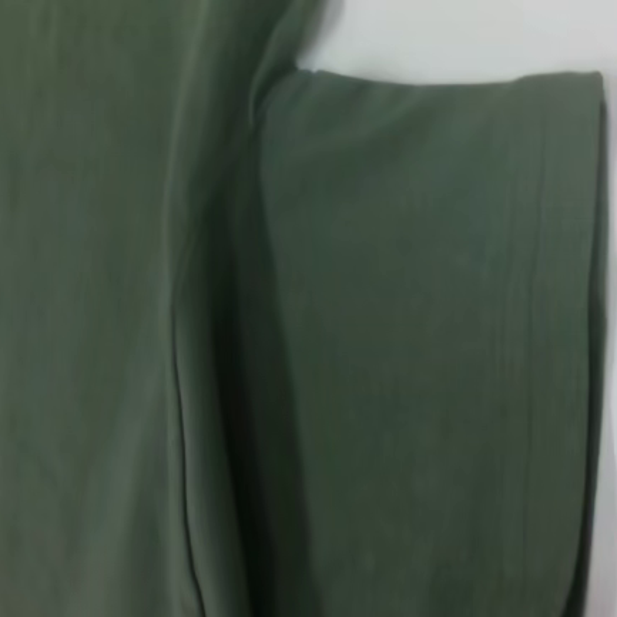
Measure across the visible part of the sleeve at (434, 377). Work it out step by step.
Real span ≈ 9.8 cm
Endpoints: (237, 376), (599, 379)
Span in the image = sqrt((599 - 237)^2 + (379 - 376)^2) = 362 px
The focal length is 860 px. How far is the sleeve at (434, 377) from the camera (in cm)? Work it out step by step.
Depth = focal length * real span / span in the image = 860 * 9.8 / 362 = 23.3 cm
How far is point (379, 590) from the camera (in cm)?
22.2
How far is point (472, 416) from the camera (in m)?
0.219
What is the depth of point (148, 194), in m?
0.286
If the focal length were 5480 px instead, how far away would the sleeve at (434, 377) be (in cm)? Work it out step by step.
Depth = focal length * real span / span in the image = 5480 * 9.8 / 362 = 148.4 cm
